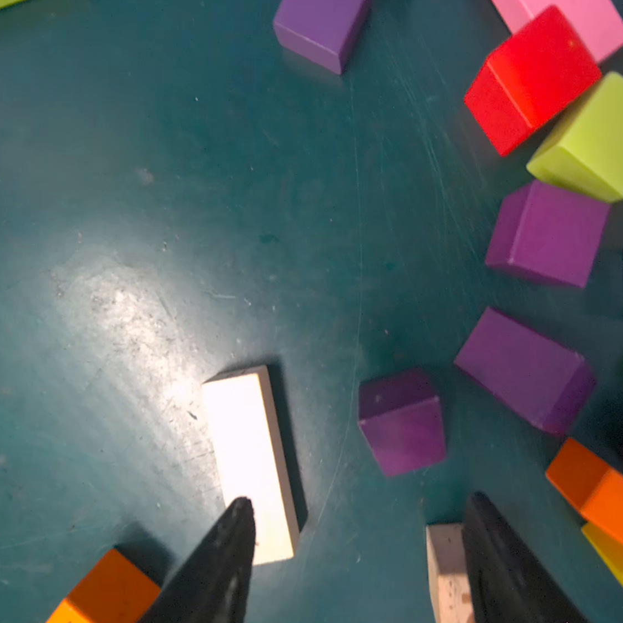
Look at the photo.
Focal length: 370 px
What translation, sideways and vertical only, points the jaws at the numbered wooden cube at 450,589? Reply in plain English.
To line the gripper up with the numbered wooden cube at 450,589, it should move 1.5 inches to the right and 2.5 inches down.

What's the along-axis gap between the gripper tips and the numbered wooden cube at 450,589? Reply in plain English.
The fingertips would draw level with the numbered wooden cube at 450,589 after a forward move of 0.8 inches.

